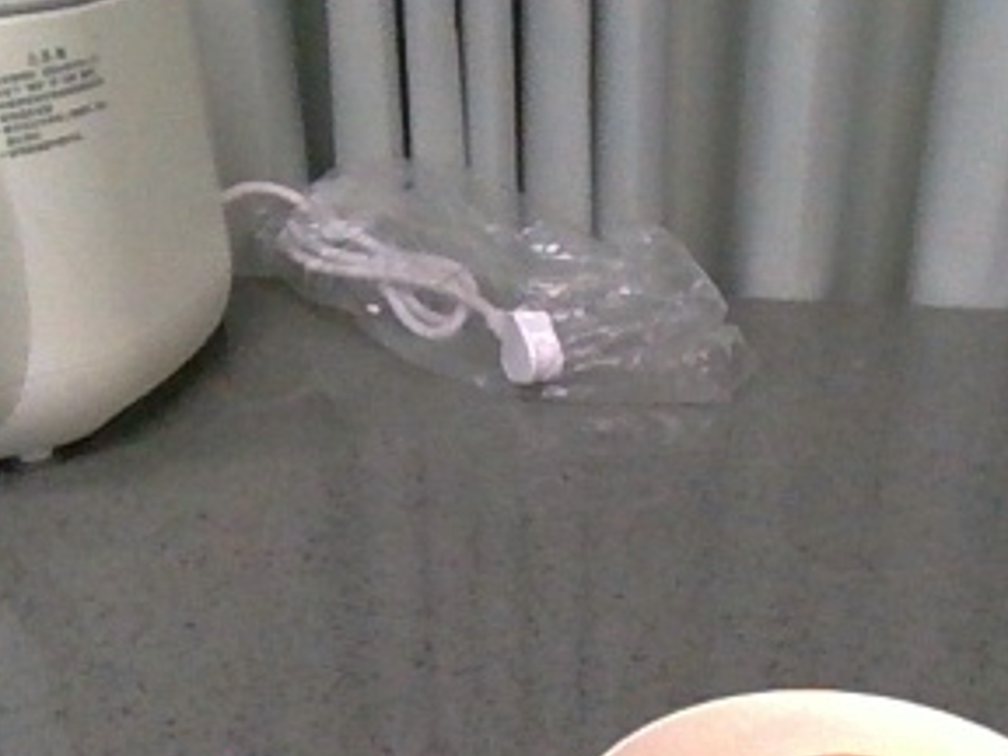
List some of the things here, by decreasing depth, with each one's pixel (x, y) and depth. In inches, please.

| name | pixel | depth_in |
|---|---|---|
| white power cord | [432, 295] | 26.2 |
| clear plastic bag | [442, 267] | 26.2 |

